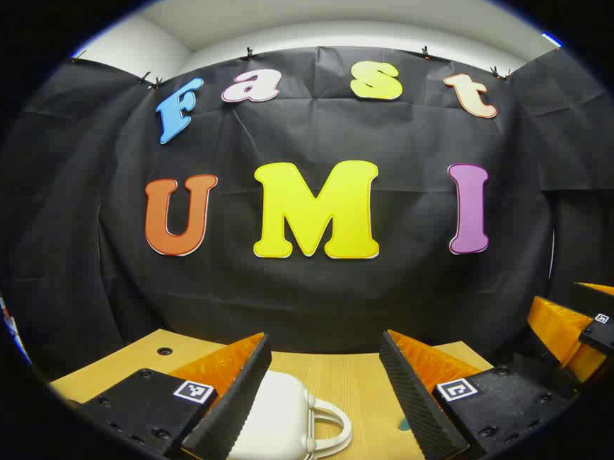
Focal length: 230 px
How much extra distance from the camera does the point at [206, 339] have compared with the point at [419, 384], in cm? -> 52.5 centimeters
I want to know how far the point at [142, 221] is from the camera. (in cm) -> 62.4 centimeters
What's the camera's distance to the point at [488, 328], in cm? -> 49.9 centimeters
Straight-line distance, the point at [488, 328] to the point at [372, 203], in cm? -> 63.6 centimeters
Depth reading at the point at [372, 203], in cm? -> 56.7 centimeters
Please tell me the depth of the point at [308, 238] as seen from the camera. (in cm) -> 57.2 centimeters
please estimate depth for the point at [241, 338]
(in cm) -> 57.8 centimeters
